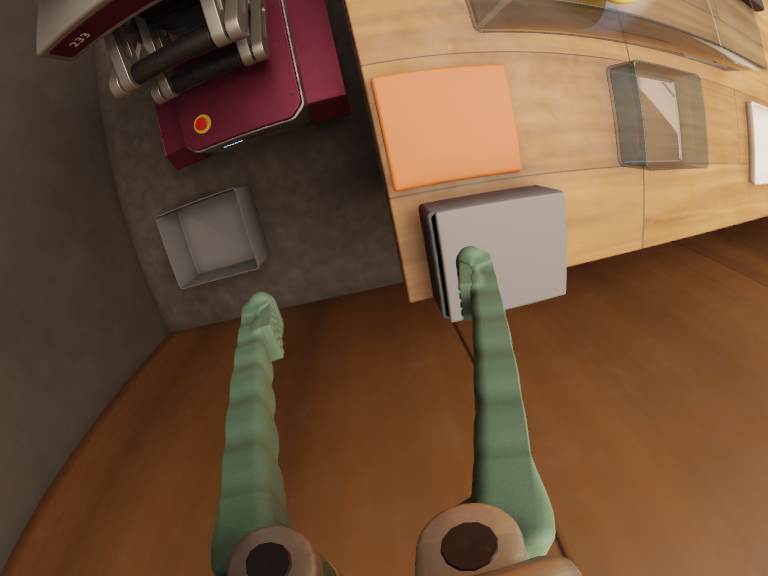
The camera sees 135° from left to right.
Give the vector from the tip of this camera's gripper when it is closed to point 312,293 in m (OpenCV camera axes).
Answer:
(-0.236, 0.018, 0.929)

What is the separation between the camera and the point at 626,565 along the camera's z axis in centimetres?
20.0

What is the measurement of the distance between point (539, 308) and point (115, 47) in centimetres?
105.2

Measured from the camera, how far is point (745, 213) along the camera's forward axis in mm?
320

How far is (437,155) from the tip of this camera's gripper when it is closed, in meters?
0.17

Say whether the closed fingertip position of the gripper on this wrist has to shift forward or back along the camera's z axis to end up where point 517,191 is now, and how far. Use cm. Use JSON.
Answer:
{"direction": "forward", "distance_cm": 10.2}

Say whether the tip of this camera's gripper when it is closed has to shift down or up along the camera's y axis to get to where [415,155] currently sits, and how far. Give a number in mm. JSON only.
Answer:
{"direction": "up", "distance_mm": 119}

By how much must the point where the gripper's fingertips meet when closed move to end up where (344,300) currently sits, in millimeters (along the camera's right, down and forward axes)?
(-120, 40, 893)

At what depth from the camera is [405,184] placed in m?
0.28

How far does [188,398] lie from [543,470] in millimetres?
792

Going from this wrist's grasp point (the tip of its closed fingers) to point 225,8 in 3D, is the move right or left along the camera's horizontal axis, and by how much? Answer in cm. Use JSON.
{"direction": "left", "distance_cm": 23.5}

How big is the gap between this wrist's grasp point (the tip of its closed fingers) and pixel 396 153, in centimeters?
15.8

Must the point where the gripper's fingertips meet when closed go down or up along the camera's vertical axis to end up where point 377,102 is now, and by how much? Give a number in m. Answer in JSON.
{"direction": "up", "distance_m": 0.164}

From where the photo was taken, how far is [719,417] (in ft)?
0.99

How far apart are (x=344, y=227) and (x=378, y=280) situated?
213 millimetres

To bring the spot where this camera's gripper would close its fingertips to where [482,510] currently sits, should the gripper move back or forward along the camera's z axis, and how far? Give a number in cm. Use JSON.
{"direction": "back", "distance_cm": 12.8}

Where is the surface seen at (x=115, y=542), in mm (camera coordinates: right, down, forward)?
(-467, 442, 301)

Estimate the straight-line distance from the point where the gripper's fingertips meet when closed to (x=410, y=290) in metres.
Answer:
0.17

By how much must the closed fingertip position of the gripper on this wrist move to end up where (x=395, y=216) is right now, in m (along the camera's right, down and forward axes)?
(0.020, -0.068, 0.131)

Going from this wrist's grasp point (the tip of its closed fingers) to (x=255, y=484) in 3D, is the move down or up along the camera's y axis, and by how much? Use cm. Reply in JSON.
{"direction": "down", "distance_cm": 4.4}
